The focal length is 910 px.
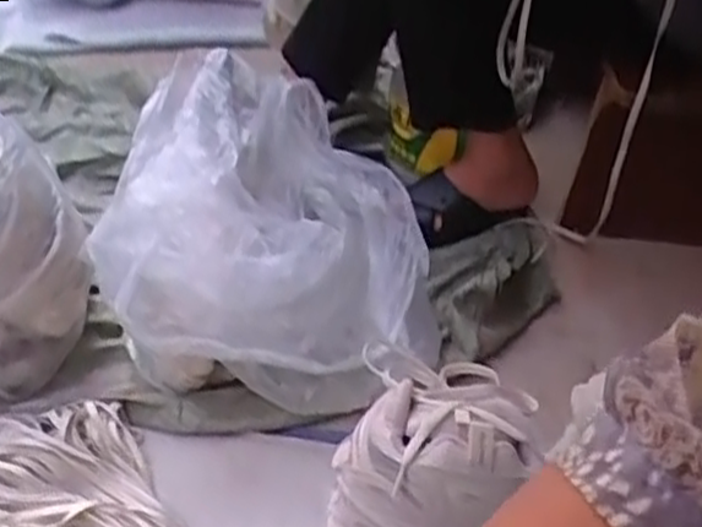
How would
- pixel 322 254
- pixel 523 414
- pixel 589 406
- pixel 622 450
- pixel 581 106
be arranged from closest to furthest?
pixel 622 450
pixel 523 414
pixel 589 406
pixel 322 254
pixel 581 106

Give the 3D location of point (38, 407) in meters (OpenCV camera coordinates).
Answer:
(-0.333, 0.154, 0.962)

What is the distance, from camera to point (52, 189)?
966 millimetres

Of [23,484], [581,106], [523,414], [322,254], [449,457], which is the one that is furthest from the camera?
[581,106]

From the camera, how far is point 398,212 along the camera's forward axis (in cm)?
114.5

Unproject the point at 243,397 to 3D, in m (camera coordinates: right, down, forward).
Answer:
(-0.120, 0.149, 1.005)

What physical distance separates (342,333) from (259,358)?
98 millimetres

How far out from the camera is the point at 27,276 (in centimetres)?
96.6

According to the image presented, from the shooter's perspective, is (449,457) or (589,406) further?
(589,406)

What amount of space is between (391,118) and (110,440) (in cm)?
71.3

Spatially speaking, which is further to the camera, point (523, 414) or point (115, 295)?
point (115, 295)

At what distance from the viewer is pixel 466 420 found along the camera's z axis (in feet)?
2.065

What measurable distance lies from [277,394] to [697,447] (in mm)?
760

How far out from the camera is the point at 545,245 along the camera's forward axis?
134.8 centimetres

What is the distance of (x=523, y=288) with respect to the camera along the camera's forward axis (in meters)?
1.228

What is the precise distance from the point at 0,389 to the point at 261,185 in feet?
1.311

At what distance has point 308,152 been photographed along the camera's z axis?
3.831 feet

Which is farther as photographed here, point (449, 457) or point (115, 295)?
point (115, 295)

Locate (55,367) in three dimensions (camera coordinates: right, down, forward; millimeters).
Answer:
(-333, 117, 1019)

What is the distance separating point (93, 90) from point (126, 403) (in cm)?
72.0

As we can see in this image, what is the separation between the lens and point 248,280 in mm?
949

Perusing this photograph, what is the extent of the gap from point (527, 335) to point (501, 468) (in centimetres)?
60.2

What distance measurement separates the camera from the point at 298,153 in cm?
116.4
